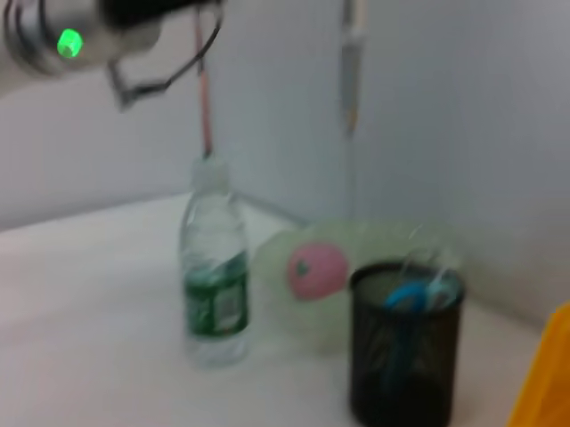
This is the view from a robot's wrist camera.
Query: How far apart are pixel (400, 129) and pixel (338, 355) in real space, point to point (mm)? Leave out the unit.
Result: 271
Query: How far apart are pixel (413, 279) and pixel (325, 318) in real space, point to point (mm)? Leave out the unit.
Result: 111
Query: How far apart are pixel (197, 77) and pixel (492, 131) in real space, point to point (mm)? Leave out the unit.
Result: 596
Query: Pixel (413, 279) closer than 610 millimetres to the lens? Write 1 for yes and 0 for no.
Result: 1
Query: How far into the scene is pixel (197, 77), counting from the camera (mm)? Leave out the unit.
Result: 970
Query: the camera and pixel (338, 355) less than 200 millimetres apart? Write 1 for yes and 0 for no.
Result: 0
Query: Depth-wise, which is further back, pixel (400, 129) or pixel (325, 318)?
Result: pixel (400, 129)
Query: What's the depth to pixel (490, 218) (mm)? Leave out the unit.
Result: 550
